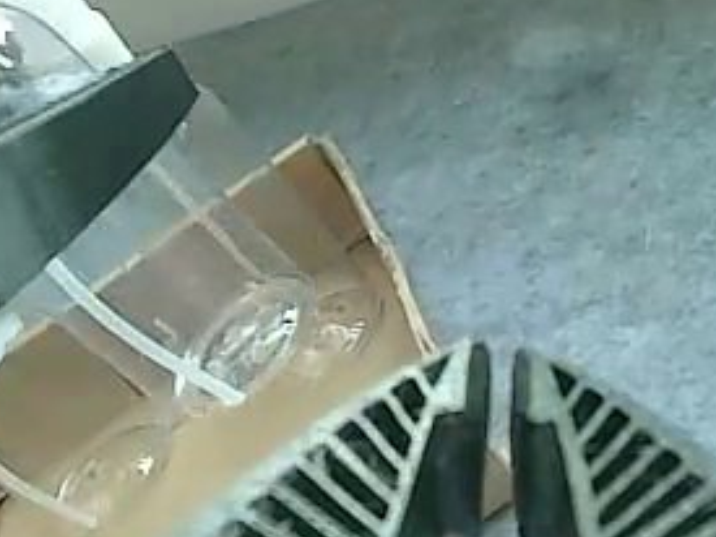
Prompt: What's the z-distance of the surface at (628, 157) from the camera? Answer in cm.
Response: 34.1 cm

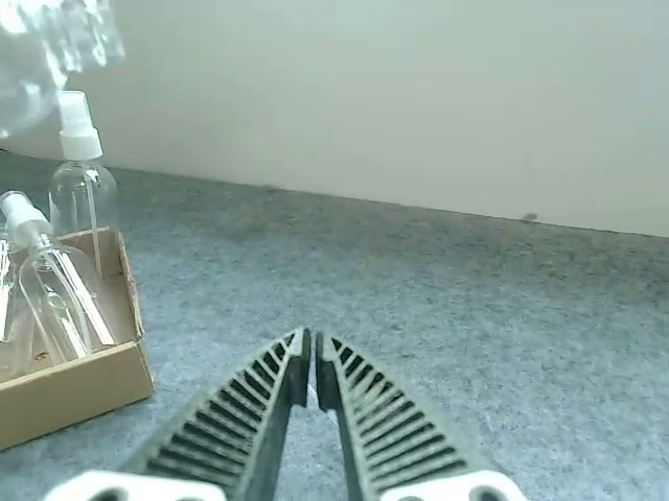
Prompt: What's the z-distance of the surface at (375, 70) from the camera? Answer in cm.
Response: 42.0 cm

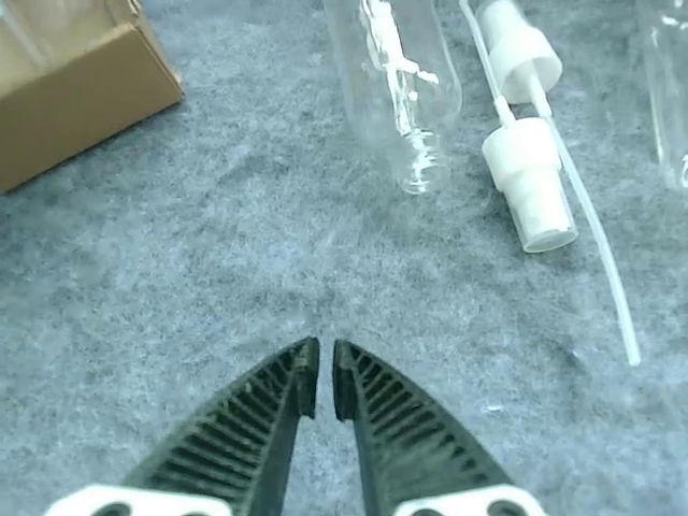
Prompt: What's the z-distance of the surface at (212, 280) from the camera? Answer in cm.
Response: 17.9 cm

